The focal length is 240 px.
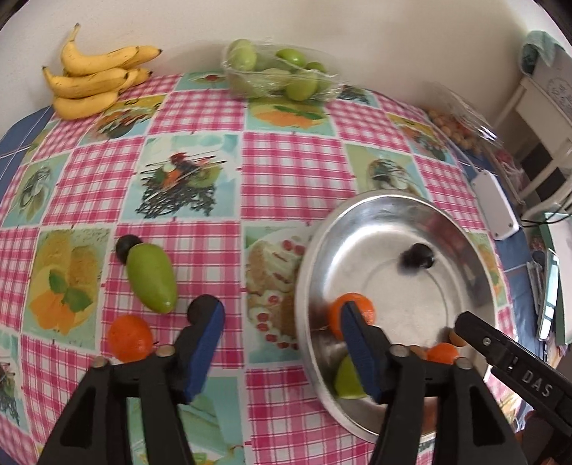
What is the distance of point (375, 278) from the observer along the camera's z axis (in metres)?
0.202

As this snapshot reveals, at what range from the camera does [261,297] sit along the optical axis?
17.9 cm

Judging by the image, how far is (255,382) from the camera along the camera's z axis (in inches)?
5.75

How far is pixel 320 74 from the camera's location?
0.284m

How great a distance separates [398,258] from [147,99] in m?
0.413

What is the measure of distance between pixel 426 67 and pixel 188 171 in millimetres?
508

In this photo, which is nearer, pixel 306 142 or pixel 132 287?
pixel 132 287

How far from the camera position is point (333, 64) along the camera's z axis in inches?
13.25

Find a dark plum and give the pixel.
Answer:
(124, 246)

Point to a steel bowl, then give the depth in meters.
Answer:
(470, 250), 0.208 meters

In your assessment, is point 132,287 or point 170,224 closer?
point 132,287

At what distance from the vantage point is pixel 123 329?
12.1 cm

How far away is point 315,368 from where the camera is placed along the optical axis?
13.0cm

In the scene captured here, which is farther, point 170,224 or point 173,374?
point 170,224

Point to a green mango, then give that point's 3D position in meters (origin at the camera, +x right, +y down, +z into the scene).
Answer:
(152, 278), at (-0.090, 0.030, 0.139)

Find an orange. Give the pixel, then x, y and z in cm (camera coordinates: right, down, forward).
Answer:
(130, 338), at (-10.3, 6.9, 12.0)

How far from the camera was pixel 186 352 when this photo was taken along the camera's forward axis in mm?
70

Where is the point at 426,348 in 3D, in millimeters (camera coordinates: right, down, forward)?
(135, 108, 177)

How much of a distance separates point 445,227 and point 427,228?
2.2 centimetres

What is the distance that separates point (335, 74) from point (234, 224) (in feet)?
1.003

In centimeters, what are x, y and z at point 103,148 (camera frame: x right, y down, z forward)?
(-23.2, -11.2, 22.2)
